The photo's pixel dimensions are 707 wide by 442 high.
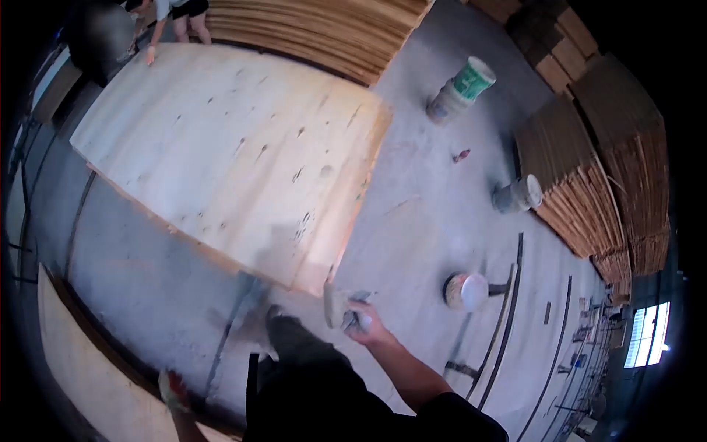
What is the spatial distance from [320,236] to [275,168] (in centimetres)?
38.1

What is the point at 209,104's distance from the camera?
0.990 meters

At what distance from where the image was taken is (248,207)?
931mm

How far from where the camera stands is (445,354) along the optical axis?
56.48 inches

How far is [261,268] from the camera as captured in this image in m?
0.892

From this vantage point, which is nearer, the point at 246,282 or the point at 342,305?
the point at 342,305

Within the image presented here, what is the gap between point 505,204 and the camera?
73.79 inches

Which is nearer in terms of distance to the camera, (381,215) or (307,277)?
(307,277)

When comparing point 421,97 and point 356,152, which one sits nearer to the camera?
point 356,152

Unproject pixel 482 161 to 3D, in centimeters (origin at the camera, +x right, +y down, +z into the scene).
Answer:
(139.2, -62.4, 200.0)

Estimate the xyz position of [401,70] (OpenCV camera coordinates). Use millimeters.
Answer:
(539, -1556, 1907)

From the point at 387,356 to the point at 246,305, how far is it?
1018mm

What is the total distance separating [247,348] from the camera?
1.115m

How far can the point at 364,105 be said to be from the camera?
47.13 inches

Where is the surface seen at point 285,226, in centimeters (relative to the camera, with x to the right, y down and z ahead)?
(-27.1, 2.4, 94.8)

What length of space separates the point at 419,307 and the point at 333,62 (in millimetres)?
2087

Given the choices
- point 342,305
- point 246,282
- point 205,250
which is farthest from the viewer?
point 246,282

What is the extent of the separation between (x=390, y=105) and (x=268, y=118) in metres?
0.747

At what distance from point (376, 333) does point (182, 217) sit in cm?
93.1

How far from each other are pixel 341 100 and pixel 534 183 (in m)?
1.843

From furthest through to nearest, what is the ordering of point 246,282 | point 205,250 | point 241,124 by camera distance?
point 246,282
point 241,124
point 205,250

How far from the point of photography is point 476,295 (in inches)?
60.27

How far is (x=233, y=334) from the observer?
43.38 inches
